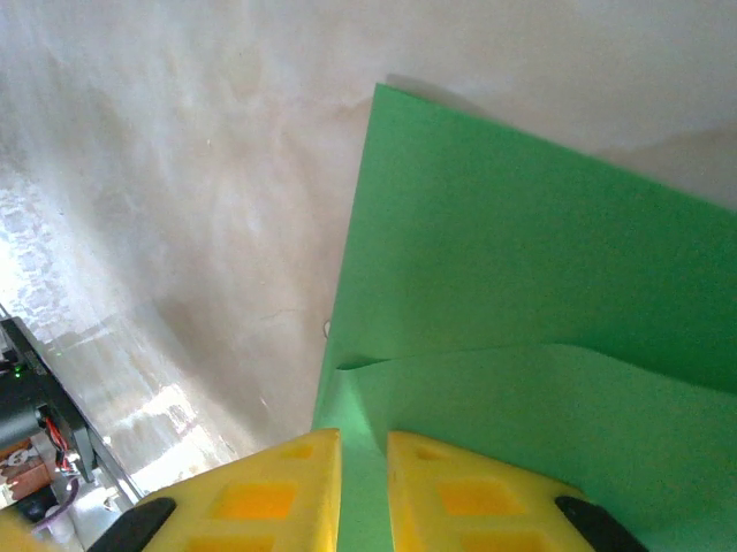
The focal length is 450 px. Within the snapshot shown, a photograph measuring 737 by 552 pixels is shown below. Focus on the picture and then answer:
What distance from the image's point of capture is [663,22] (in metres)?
0.04

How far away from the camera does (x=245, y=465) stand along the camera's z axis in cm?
7.4

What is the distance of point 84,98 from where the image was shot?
0.482 ft

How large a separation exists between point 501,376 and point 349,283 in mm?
33

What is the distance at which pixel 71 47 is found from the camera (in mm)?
141

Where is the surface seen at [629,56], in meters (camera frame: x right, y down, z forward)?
(0.027, -0.023, 0.046)

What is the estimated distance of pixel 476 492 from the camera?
70 mm

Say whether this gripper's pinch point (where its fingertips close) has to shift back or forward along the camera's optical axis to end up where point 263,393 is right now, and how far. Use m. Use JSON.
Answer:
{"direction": "forward", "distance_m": 0.032}

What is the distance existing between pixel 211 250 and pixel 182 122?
0.106 feet

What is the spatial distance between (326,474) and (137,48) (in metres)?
0.11

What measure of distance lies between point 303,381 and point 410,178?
2.38 inches

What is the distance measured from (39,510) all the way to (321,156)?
0.46 meters

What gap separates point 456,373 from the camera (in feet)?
0.24

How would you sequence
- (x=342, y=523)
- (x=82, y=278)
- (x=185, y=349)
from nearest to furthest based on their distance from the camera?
(x=342, y=523)
(x=185, y=349)
(x=82, y=278)

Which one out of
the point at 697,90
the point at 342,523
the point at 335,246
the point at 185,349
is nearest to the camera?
the point at 697,90

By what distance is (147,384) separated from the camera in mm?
198

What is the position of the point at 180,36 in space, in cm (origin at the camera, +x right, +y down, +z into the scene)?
(-4.2, -5.4, 9.9)

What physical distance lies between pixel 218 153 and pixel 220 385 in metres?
0.08

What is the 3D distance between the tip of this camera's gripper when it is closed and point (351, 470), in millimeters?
10

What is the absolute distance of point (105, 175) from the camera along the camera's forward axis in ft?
0.51

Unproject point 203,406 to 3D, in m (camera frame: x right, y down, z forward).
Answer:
(-0.058, 0.044, 0.159)

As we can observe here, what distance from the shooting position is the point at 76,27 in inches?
5.28

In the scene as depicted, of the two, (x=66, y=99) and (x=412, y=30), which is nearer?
(x=412, y=30)

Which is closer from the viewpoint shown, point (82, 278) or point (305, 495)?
point (305, 495)

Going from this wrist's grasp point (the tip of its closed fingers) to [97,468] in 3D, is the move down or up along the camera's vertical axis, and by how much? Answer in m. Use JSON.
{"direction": "down", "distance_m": 0.115}

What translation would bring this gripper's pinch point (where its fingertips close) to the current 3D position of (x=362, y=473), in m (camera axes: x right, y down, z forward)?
(-0.002, 0.006, 0.005)

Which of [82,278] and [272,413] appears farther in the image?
[82,278]
